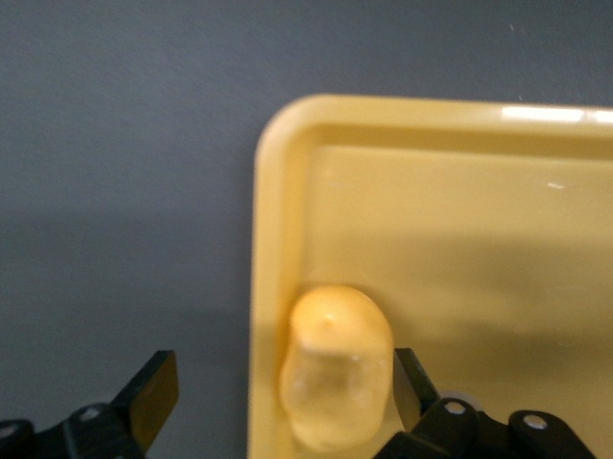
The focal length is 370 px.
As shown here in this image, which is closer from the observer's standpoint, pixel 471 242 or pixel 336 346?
pixel 336 346

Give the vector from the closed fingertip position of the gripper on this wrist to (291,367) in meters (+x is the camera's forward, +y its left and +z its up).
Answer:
(0.042, 0.000, -0.013)

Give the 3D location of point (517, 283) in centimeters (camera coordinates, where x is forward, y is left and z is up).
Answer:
(22.7, -12.8, -3.1)

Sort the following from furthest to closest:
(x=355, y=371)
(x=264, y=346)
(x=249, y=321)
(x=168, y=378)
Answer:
(x=249, y=321) > (x=264, y=346) > (x=355, y=371) > (x=168, y=378)

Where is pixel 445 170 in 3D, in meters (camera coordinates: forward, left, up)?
(0.220, -0.081, 0.037)

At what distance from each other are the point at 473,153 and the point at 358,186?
7.0 cm

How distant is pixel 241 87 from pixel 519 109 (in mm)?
155

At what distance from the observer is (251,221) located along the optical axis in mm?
236

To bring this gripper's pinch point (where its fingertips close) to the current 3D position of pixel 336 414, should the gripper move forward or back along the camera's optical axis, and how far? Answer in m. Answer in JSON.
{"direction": "forward", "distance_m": 0.032}

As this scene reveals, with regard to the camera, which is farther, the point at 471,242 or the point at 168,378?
the point at 471,242

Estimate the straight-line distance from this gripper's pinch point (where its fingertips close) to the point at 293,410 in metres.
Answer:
0.051

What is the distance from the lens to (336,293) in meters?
0.211

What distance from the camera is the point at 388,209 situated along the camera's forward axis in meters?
0.226

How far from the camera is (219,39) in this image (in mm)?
219

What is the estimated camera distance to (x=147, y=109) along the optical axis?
9.03 inches

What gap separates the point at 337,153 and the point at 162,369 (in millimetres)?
149

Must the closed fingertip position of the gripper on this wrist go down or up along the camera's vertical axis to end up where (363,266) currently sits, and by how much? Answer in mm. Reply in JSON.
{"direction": "up", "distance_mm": 42}

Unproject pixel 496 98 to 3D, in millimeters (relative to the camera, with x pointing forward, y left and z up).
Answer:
(213, -108, 78)

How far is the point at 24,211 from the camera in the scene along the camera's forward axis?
0.811ft

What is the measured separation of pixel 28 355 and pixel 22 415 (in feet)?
0.162

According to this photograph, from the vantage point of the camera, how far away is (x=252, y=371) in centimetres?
22.4

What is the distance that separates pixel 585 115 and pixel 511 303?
11.3 centimetres

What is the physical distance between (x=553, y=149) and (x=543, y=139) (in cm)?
1.2

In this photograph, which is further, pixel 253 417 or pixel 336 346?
pixel 253 417

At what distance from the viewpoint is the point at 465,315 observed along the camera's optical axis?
0.233 m

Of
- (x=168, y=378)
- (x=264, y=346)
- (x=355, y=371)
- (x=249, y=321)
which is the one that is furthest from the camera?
(x=249, y=321)

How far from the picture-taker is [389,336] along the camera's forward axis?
0.676 feet
